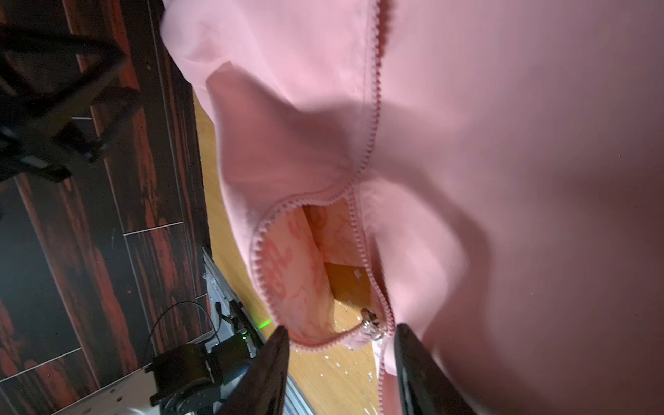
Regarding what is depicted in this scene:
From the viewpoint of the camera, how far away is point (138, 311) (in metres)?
0.574

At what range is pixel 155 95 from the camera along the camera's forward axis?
0.481 metres

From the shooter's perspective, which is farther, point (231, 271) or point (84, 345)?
point (84, 345)

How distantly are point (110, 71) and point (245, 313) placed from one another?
415 millimetres

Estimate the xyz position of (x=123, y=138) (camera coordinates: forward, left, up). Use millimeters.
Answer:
(466, 433, 127)

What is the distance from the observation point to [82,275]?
0.482m

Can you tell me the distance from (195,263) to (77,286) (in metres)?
0.216

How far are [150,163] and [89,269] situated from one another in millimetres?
241

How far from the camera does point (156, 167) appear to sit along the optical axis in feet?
1.695

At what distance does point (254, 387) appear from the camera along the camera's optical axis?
65 mm

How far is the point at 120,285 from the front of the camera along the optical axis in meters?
0.533

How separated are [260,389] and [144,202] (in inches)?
24.33

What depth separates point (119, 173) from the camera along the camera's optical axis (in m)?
0.477

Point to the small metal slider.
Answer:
[370,323]

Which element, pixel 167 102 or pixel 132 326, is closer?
pixel 167 102

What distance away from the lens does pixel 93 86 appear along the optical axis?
163 mm

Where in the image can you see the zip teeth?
(374, 118)

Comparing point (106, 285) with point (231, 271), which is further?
point (106, 285)

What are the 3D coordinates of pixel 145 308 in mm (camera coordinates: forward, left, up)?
(583, 488, -244)
